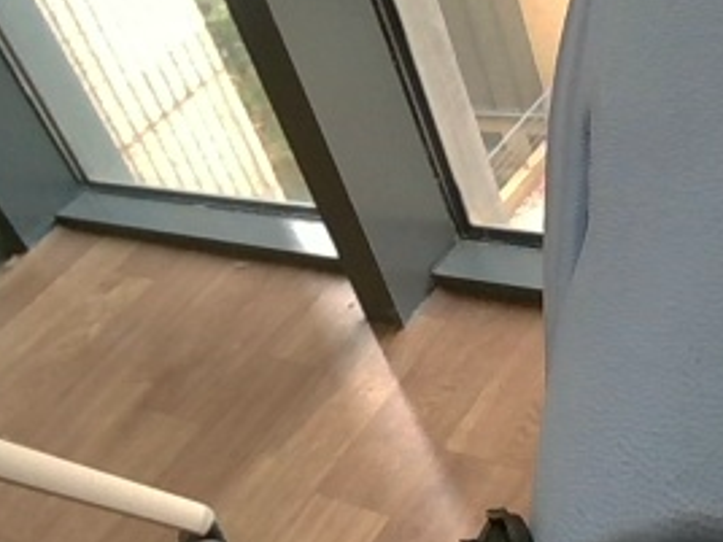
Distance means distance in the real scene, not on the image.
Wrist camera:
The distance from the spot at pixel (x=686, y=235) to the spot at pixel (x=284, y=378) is 1.220 meters.
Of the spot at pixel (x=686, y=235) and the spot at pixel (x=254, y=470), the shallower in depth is the spot at pixel (x=686, y=235).
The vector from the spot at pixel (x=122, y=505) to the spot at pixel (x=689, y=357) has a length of 0.895 meters.
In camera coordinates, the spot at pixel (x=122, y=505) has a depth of 0.920 meters.
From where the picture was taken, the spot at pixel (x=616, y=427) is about 0.078 meters away.
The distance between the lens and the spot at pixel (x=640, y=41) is 0.101 meters.
